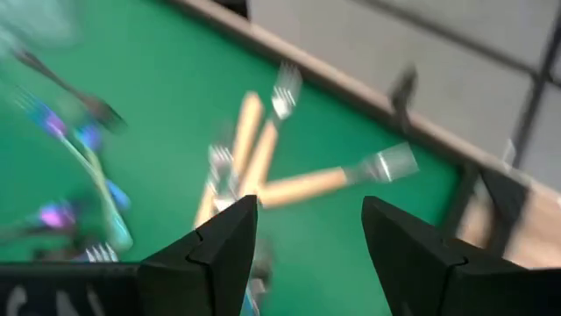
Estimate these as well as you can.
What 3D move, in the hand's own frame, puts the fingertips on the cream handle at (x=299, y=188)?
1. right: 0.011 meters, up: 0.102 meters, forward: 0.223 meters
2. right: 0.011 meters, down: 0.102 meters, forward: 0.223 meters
2.
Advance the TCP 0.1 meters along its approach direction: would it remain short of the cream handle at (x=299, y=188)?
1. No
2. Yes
2.
